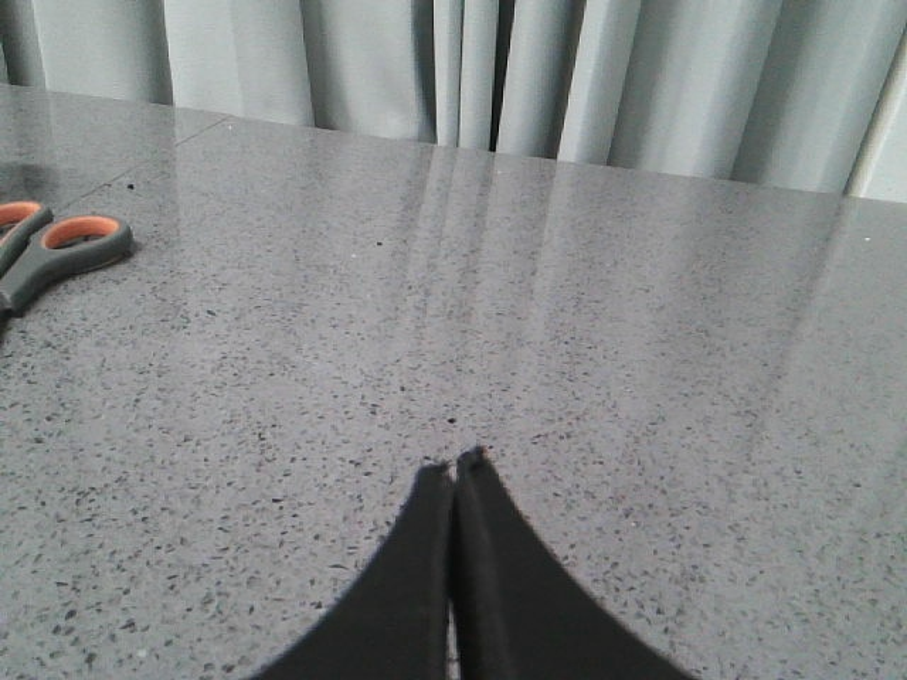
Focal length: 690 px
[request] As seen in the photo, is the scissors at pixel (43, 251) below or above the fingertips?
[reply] above
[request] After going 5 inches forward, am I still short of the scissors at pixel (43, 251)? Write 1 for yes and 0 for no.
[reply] 1
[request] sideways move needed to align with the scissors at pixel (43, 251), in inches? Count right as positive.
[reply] -7.5
